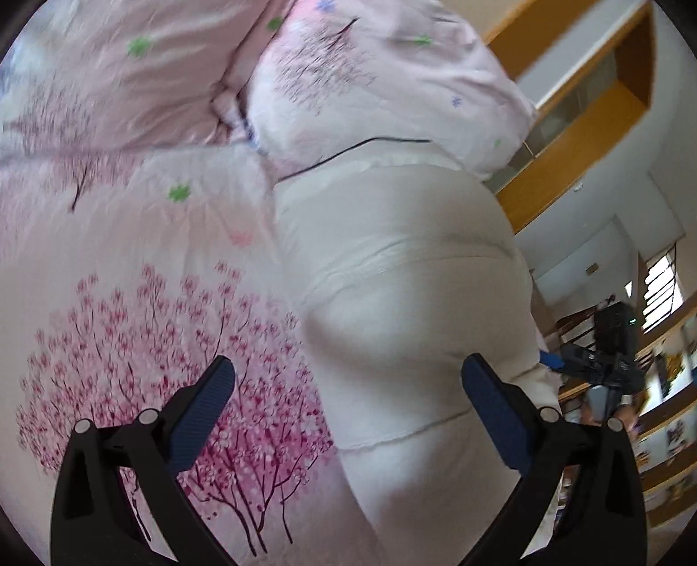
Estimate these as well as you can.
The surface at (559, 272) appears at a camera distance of 131.3 inches.
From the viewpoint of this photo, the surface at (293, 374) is 8.1 inches away.
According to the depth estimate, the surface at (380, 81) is 11.2 inches from the camera.
